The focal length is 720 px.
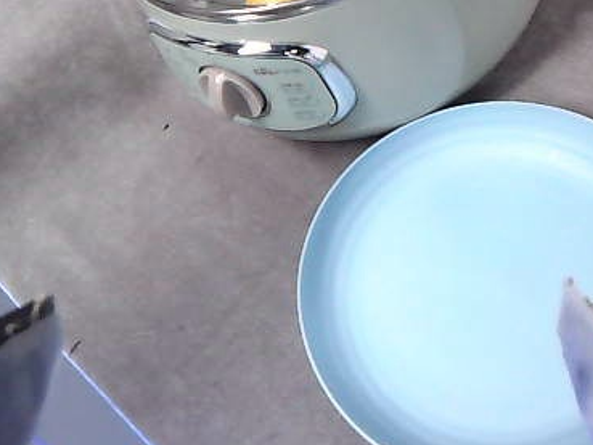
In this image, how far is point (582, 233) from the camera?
1.226 feet

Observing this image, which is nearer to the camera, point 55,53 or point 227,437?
point 227,437

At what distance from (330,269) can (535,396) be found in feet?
0.409

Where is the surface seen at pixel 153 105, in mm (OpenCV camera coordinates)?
(-103, -85, 520)

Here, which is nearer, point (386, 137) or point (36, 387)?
point (36, 387)

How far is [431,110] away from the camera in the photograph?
40.8 centimetres

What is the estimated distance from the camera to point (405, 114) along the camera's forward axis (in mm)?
404

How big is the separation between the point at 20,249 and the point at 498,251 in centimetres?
32.0

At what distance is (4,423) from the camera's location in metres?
0.095

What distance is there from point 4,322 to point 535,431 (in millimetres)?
299

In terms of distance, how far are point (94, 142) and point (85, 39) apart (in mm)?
102

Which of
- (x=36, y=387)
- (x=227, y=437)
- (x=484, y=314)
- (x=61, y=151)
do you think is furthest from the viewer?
(x=61, y=151)

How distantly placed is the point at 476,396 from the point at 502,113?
6.02 inches

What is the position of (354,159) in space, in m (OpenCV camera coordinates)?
(0.036, -0.039, 0.445)

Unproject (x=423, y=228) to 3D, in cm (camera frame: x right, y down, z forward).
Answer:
(7.1, 0.4, 40.5)

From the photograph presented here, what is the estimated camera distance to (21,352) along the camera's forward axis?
98mm

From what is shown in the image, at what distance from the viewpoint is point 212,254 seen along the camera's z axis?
0.452m

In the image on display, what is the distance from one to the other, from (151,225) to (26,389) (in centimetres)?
38.0

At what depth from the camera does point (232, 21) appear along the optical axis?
1.134ft

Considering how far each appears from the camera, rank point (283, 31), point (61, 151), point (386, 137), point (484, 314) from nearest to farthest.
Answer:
point (283, 31) < point (484, 314) < point (386, 137) < point (61, 151)

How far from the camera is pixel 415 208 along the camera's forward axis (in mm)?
412

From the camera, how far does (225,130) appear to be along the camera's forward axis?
0.489m

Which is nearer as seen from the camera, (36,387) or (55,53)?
(36,387)
